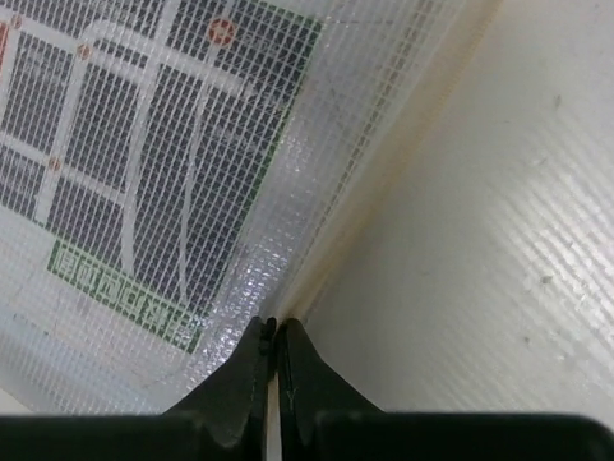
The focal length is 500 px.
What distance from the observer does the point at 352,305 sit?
139 millimetres

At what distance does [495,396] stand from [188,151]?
10.8 cm

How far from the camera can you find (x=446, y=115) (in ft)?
0.417

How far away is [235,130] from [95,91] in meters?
0.048

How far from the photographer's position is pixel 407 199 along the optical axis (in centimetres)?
13.2

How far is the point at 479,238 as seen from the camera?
129mm

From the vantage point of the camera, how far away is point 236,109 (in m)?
0.140

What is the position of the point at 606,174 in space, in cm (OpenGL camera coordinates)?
(6.9, 1.3, -12.0)

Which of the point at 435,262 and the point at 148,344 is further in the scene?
the point at 148,344

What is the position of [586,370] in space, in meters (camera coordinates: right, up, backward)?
(0.070, -0.035, -0.127)

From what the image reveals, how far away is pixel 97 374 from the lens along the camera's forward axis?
16.4cm

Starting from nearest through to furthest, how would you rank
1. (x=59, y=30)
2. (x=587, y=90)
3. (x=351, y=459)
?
1. (x=351, y=459)
2. (x=587, y=90)
3. (x=59, y=30)

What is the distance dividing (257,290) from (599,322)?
88mm

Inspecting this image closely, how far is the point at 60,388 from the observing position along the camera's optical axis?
170 mm

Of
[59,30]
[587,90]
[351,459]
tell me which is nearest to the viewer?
[351,459]

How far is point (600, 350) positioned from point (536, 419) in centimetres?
10.8

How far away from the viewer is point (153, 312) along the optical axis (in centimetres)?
15.5

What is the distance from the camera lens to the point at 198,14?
0.139 m

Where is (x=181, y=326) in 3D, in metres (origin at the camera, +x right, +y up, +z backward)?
(-0.039, -0.030, -0.153)

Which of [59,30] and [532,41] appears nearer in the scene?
[532,41]

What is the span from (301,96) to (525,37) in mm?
55

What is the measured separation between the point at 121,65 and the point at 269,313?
0.279 feet

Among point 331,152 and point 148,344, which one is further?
point 148,344
